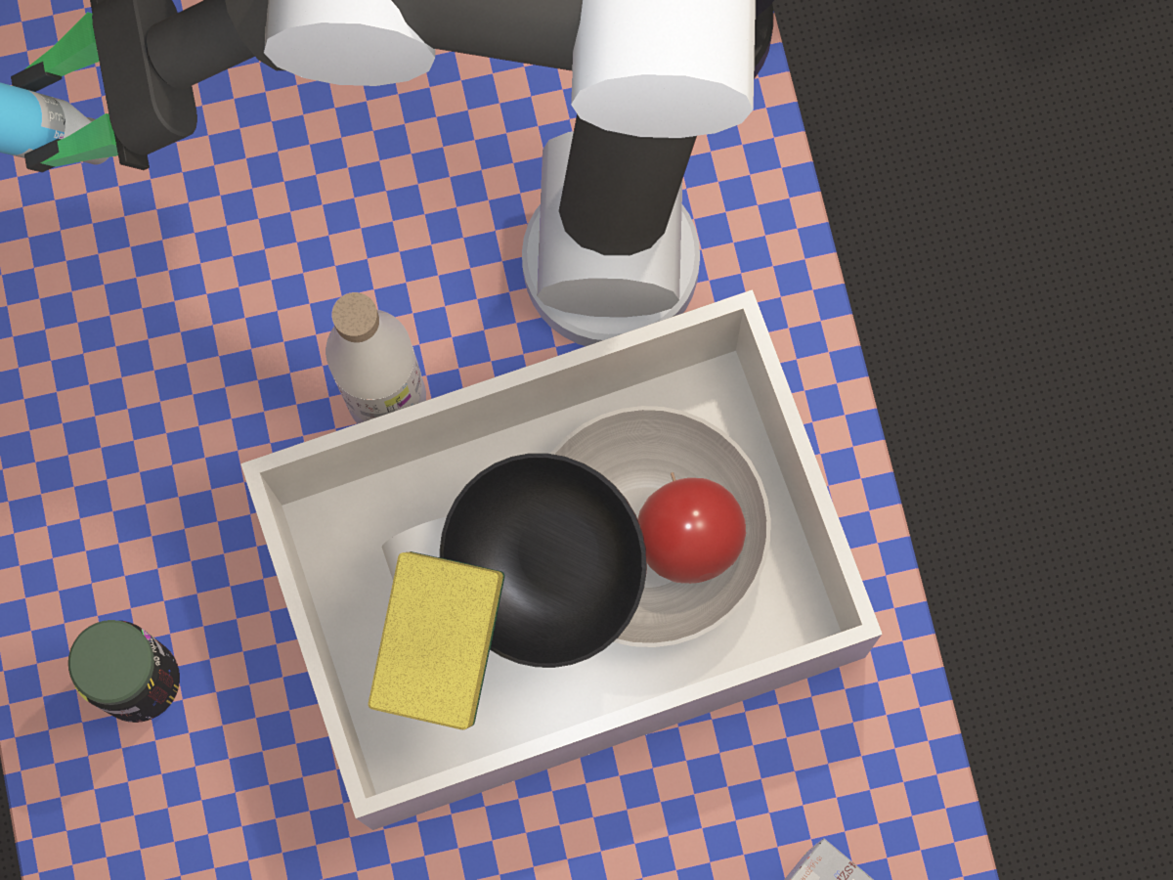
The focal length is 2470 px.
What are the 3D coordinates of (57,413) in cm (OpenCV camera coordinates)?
(-39.8, -2.0, 186.2)

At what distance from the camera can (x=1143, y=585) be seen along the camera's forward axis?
2.482 m

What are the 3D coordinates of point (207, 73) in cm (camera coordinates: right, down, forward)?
(-23.5, -22.7, 153.6)

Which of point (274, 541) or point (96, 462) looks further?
point (96, 462)

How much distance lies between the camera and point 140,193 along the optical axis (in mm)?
1899

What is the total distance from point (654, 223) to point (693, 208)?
0.225m

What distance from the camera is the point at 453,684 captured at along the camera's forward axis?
169.0cm

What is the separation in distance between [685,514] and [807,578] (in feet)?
0.419

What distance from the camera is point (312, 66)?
4.891 ft

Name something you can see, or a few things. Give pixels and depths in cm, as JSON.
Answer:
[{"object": "bowl", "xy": [550, 555], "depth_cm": 173.8}, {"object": "jar", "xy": [123, 671], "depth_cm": 170.9}]

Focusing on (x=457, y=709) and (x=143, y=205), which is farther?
(x=143, y=205)

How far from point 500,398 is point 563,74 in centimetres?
30.2

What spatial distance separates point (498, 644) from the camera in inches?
67.76

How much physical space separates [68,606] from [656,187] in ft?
1.867

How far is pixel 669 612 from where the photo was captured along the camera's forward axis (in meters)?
1.804

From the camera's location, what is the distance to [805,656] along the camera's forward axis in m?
1.693

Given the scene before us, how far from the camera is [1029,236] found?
2.564m

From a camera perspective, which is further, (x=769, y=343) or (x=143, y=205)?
(x=143, y=205)
